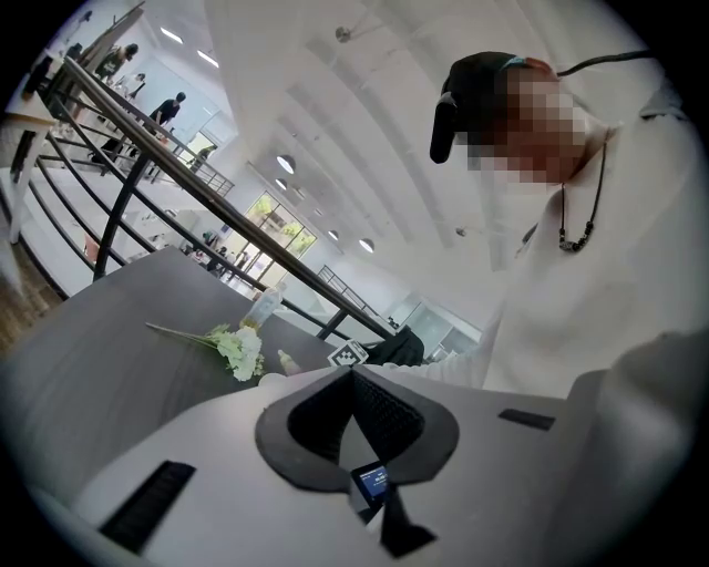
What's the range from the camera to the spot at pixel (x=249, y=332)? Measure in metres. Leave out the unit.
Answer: 0.406
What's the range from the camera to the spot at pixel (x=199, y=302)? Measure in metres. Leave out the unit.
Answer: 0.417
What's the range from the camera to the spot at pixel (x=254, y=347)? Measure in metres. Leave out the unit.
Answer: 0.375
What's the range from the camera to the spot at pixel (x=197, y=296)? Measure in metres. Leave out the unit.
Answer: 0.429
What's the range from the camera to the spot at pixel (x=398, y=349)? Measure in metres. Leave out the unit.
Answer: 1.136
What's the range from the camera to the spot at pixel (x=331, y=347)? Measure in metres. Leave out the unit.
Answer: 0.970
